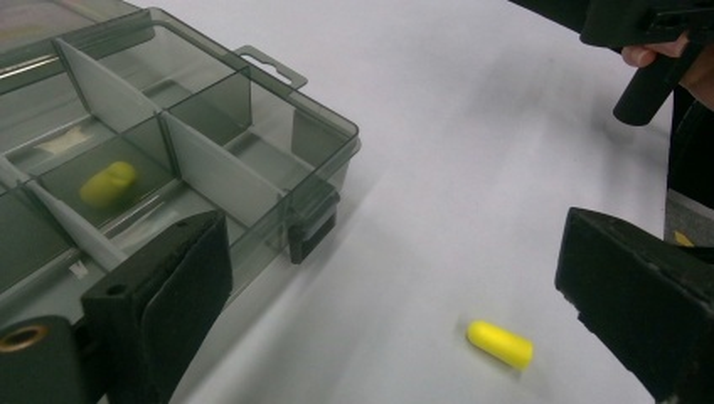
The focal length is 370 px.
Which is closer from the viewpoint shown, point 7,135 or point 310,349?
point 310,349

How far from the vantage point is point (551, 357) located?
6.25 inches

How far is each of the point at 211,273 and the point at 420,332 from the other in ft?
0.34

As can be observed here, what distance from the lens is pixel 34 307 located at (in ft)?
0.42

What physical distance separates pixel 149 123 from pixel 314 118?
0.221 feet

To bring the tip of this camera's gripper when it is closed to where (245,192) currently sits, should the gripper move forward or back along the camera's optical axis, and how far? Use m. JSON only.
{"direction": "forward", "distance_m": 0.031}

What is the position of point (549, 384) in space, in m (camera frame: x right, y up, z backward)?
(0.080, -0.076, -0.152)

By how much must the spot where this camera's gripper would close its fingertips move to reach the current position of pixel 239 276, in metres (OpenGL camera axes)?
(-0.052, -0.019, -0.018)

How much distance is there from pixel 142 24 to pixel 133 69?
2.6 centimetres

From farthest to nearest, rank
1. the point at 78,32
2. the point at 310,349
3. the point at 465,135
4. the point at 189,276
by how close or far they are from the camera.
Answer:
the point at 465,135, the point at 78,32, the point at 310,349, the point at 189,276

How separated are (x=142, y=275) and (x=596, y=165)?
0.907ft

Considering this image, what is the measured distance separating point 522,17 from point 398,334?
0.36 m

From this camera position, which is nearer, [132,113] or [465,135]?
[132,113]

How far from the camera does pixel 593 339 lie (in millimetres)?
168

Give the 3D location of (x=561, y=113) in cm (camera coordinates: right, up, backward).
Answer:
(15.6, 6.8, -27.8)

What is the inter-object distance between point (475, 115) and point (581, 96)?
4.53 inches

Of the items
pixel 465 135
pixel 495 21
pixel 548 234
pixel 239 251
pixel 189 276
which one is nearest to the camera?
pixel 189 276

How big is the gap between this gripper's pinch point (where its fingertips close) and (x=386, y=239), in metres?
0.07

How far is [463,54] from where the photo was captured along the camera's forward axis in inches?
11.96

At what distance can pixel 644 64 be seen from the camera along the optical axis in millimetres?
222

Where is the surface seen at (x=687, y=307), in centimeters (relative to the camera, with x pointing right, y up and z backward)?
(5.4, -1.7, -6.0)

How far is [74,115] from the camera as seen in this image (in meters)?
0.18

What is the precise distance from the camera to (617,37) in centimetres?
15.0

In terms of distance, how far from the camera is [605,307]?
76 mm

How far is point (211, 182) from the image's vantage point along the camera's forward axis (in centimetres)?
15.6

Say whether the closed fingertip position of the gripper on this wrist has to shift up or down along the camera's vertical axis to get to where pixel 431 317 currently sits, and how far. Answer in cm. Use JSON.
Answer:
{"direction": "down", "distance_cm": 4.3}
